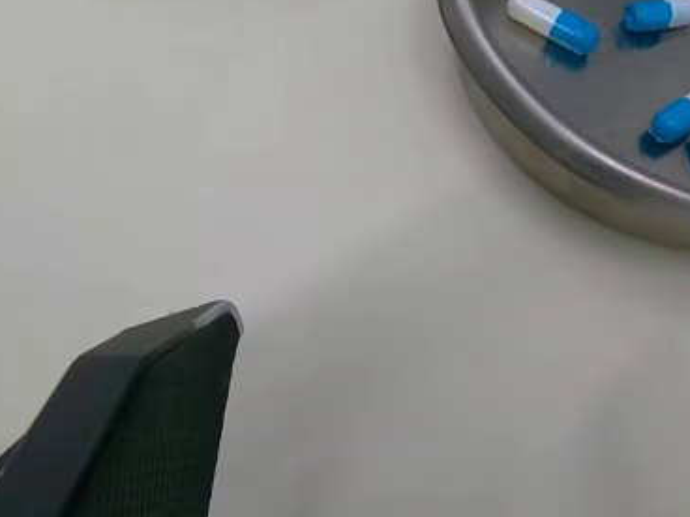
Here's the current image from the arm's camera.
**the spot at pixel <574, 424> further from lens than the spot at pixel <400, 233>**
nope

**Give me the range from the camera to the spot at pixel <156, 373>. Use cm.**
7.6

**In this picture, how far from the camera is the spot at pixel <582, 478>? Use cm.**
13.2

